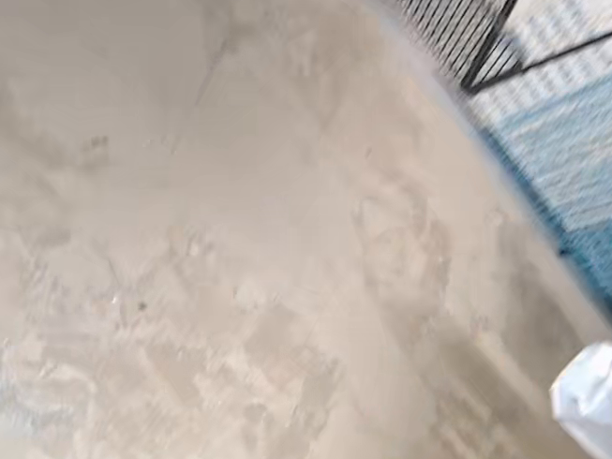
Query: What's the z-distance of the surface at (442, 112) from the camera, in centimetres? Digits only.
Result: 52
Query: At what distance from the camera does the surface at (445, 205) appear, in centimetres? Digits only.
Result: 49
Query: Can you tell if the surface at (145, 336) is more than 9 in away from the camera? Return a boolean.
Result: true
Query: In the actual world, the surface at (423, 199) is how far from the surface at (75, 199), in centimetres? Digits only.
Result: 26
